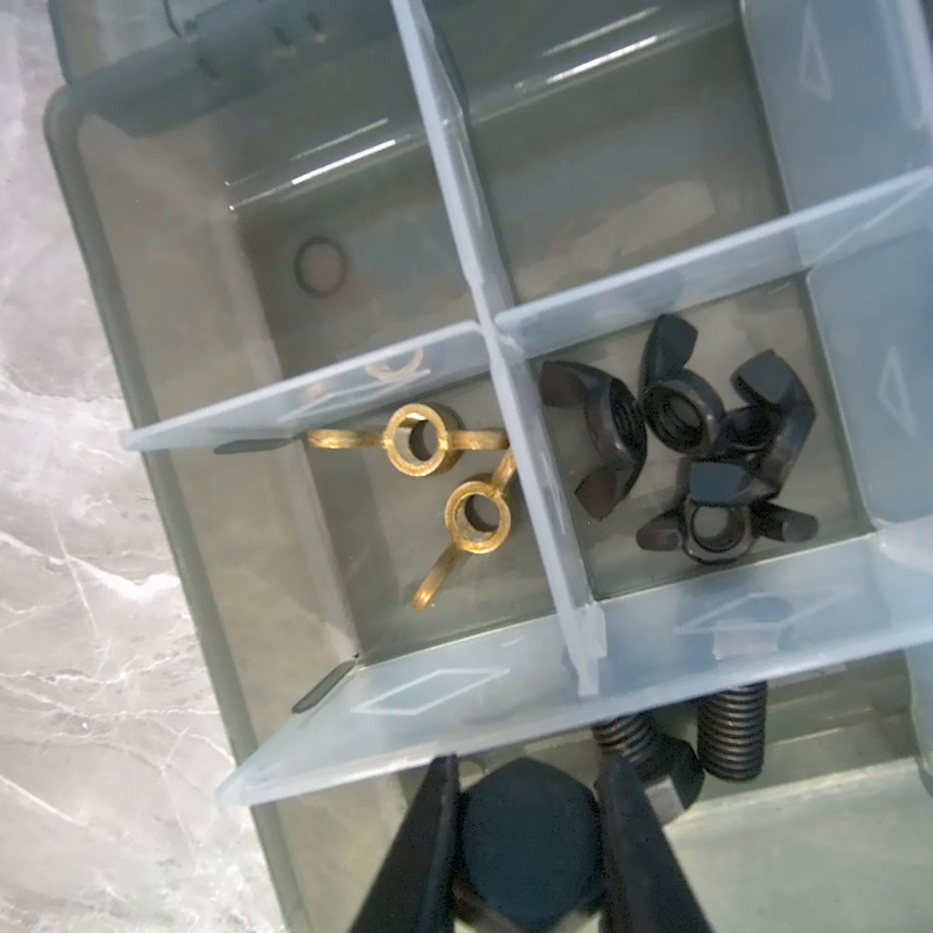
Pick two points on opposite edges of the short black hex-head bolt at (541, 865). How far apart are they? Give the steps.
True size ≈ 2.0 cm
Endpoints: (460, 856), (602, 872)
Size in pixels = √((602 - 460)² + (872 - 856)²) = 143 px
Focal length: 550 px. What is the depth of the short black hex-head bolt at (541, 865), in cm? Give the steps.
Distance = focal length × true size / size in pixels = 550 × 2.0 / 143 = 7.7 cm
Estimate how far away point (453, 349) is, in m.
0.10
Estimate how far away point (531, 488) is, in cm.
9.3
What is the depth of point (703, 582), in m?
0.14
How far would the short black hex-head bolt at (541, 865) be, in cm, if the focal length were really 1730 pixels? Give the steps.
Distance = focal length × true size / size in pixels = 1730 × 2.0 / 143 = 24.2 cm
